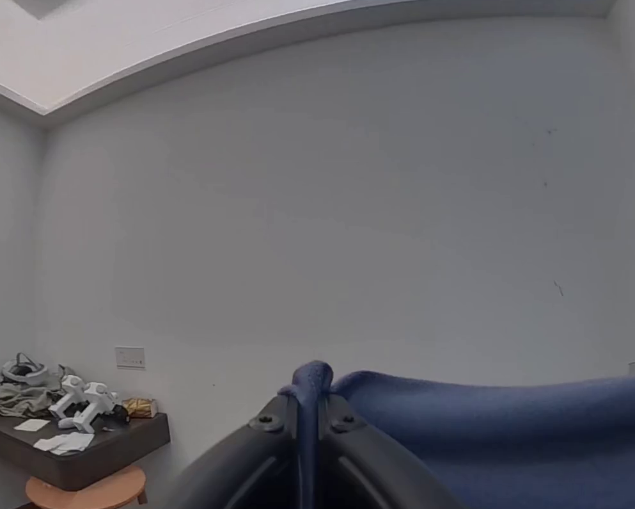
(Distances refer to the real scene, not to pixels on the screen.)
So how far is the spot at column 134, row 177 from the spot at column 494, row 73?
Straight-line distance, the spot at column 134, row 177 to the spot at column 494, row 73: 1.71 meters.
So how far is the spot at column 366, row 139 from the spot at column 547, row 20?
Straight-line distance, the spot at column 366, row 139 to the spot at column 547, row 20: 1.11 meters.
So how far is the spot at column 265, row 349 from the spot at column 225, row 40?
Straight-line distance, the spot at column 265, row 349 to the spot at column 225, row 40: 1.35 meters.
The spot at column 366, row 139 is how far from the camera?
The range from the camera to the spot at column 366, row 139 is 1.38 meters.
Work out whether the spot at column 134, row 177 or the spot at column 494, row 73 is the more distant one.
In terms of distance to the camera, between the spot at column 134, row 177 and the spot at column 494, row 73 the larger belongs to the spot at column 134, row 177.
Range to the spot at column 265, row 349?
The spot at column 265, row 349 lies at roughly 1.37 meters from the camera.
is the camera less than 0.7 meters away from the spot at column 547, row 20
No
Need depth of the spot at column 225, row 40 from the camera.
The spot at column 225, row 40 has a depth from the camera of 1.41 meters.
